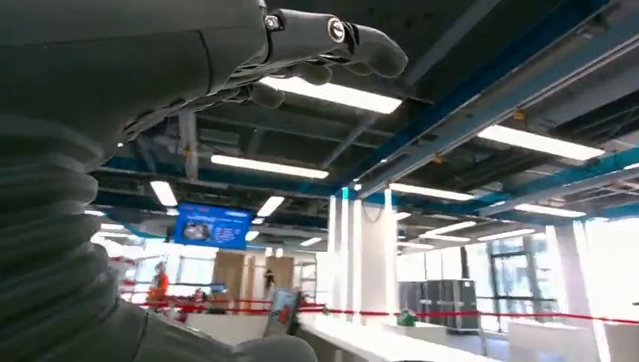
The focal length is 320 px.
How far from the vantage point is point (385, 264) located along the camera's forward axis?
4.36 m

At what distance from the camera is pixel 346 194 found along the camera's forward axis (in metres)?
4.66

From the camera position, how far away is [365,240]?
14.488 feet

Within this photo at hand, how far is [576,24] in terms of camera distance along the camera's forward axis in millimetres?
1874
